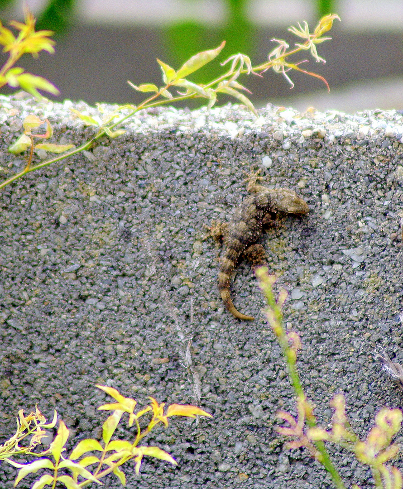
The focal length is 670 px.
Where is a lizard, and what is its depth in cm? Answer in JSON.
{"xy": [251, 232], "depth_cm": 44.4}
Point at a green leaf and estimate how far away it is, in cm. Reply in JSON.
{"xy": [199, 61], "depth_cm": 35.3}
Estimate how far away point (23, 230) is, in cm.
45.4
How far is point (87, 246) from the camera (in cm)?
45.7
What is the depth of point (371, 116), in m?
0.468
